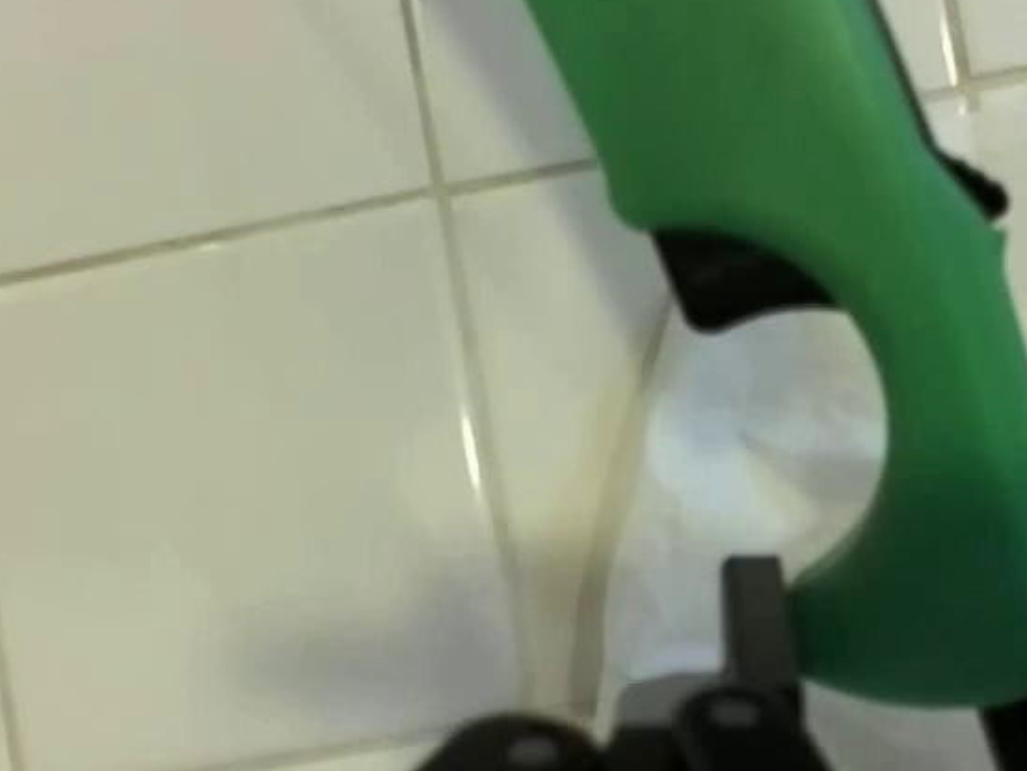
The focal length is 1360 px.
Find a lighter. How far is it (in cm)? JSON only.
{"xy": [782, 82], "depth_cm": 14.0}
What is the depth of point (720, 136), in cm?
14.4
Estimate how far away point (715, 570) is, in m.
0.267
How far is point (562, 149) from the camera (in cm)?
28.4
